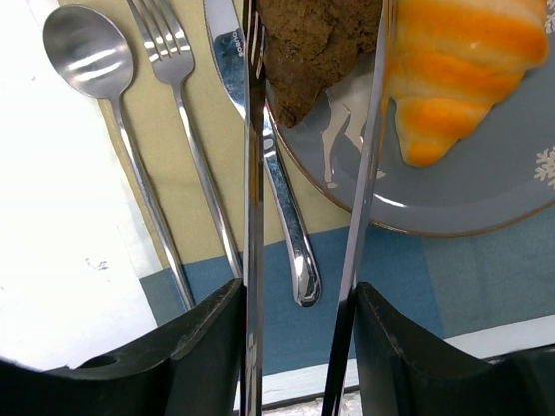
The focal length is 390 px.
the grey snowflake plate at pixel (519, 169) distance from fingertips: 16.4 cm.
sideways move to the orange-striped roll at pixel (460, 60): 7.4 cm right.
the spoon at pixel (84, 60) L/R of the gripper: Left.
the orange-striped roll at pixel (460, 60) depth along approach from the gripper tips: 10.3 cm.
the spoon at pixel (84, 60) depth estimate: 22.8 cm.
